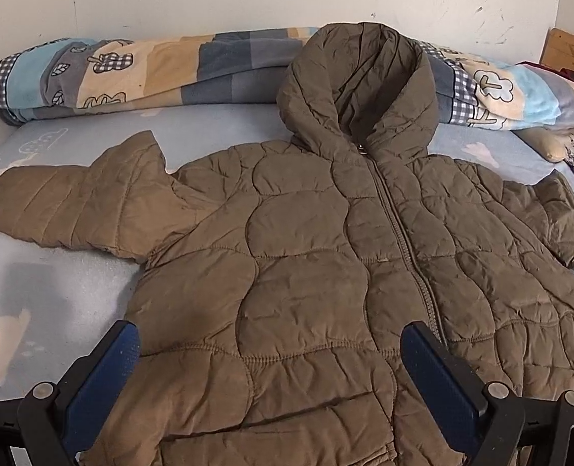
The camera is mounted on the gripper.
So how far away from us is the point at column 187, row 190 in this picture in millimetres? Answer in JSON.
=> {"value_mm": 324}
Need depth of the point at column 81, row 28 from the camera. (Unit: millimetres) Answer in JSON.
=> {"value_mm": 768}
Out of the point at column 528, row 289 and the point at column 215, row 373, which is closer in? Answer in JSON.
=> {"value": "point at column 215, row 373"}
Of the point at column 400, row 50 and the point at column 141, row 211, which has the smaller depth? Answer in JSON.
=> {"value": "point at column 141, row 211"}
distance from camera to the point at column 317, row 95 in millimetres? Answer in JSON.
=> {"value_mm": 422}
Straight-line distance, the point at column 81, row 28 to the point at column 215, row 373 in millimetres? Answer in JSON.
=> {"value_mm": 1242}
